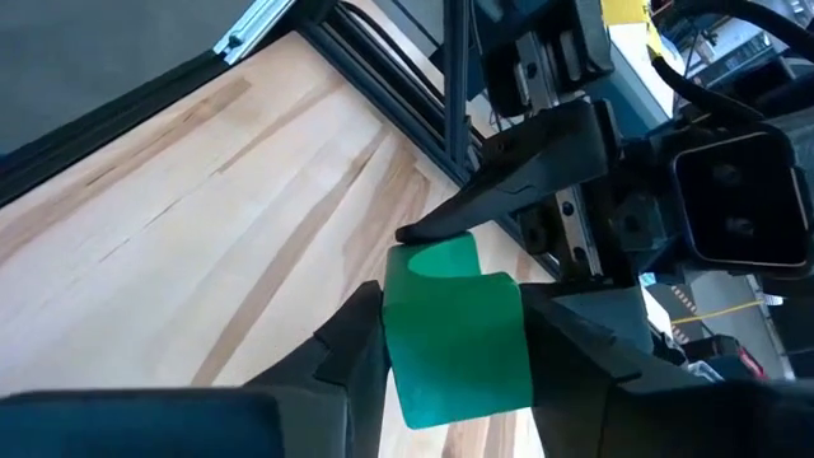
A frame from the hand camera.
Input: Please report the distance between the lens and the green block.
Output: 87 millimeters
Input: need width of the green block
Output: 29 millimeters
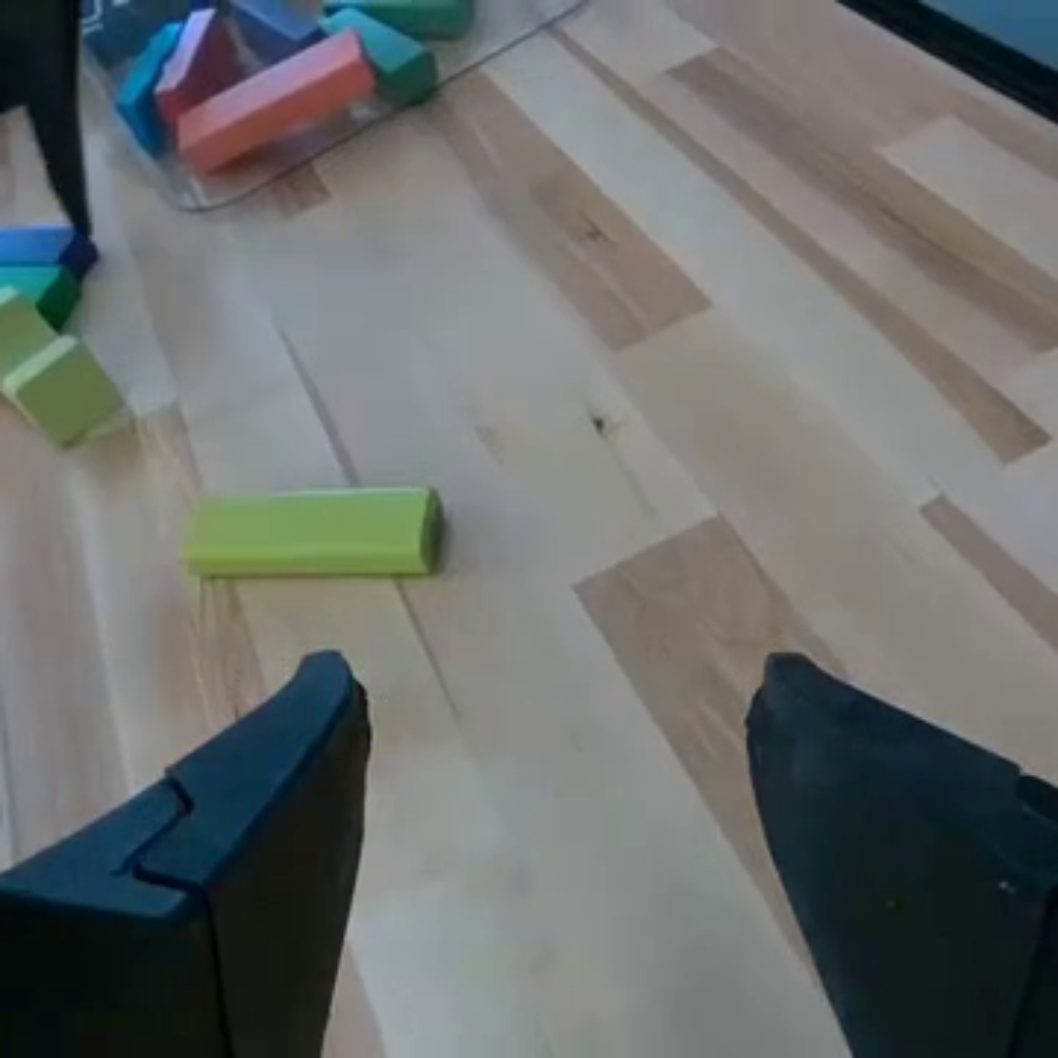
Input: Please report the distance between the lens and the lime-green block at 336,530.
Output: 273 millimeters
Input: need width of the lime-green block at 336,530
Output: 25 millimeters
